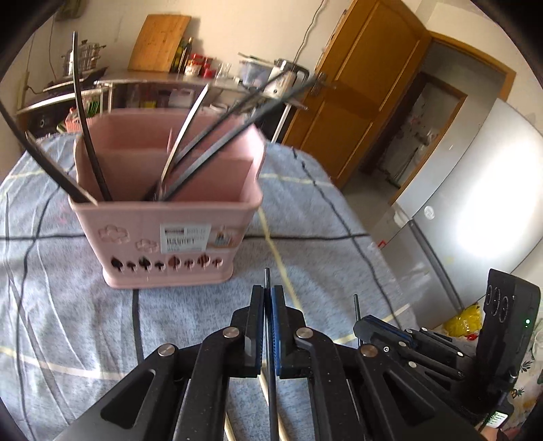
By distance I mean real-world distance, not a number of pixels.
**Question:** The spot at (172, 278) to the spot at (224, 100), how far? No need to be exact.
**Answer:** Roughly 150 centimeters

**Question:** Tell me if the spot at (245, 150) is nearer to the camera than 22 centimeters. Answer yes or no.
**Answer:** Yes

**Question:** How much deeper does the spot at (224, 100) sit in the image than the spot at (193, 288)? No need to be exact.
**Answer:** Roughly 106 centimeters

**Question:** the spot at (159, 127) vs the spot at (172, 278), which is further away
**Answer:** The spot at (172, 278)

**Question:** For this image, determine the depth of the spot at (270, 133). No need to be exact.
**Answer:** Roughly 128 centimeters

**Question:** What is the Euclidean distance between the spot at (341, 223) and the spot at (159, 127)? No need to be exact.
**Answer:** Roughly 33 centimeters

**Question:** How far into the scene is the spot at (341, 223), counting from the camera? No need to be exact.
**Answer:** Roughly 37 centimeters

